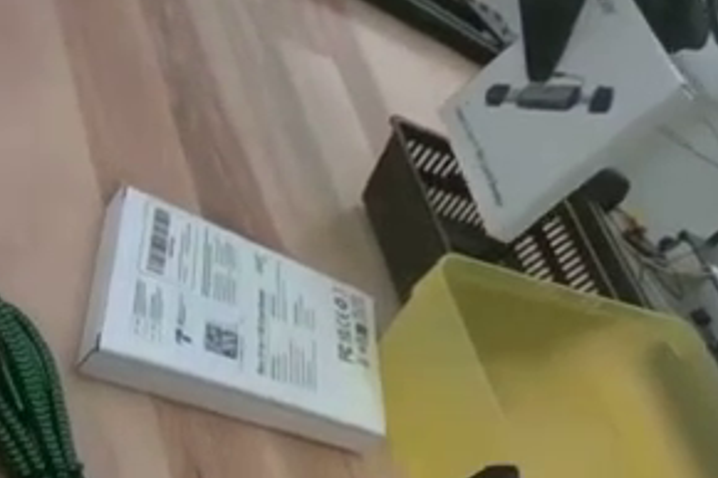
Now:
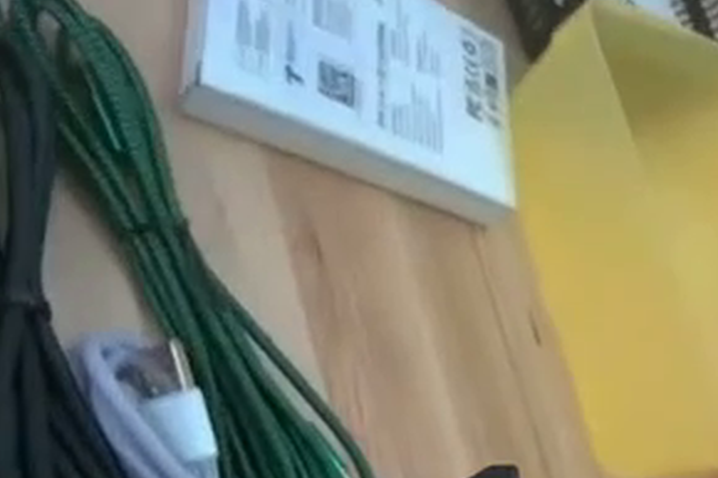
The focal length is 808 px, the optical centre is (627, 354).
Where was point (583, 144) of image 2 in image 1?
[441, 375]
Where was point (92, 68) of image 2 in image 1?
[4, 343]
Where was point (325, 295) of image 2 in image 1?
out of view
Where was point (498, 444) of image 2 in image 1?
out of view
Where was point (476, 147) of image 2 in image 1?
[348, 385]
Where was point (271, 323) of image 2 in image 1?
out of view
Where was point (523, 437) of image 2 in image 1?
out of view
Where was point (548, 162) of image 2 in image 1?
[413, 393]
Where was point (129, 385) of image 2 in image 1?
out of view
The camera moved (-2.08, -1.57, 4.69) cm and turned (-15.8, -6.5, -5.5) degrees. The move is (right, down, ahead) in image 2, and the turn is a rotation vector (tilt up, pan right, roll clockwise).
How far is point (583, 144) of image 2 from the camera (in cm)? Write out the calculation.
Match in image 1: (441, 375)
Lens distortion: small
Without the rotation = (441, 375) rotated by (15.8, 6.5, 5.5) degrees = (541, 136)
Disparity in x = 541 − 583 = -42 px
Pixels from centre = 541 − 627 = -86 px
Depth = (focal length × move right − pixels from centre × move ahead) / disparity = (808 × (-2.08) − (-86) × 4.69) / (-42) = (-1680.64 − (-403.34)) / (-42) = -1277.3 / (-42) = 30.4 cm
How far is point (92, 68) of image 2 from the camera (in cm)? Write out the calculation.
Match in image 1: (4, 343)
Lens distortion: too large to triangulate
Depth ≈ 20.6 cm
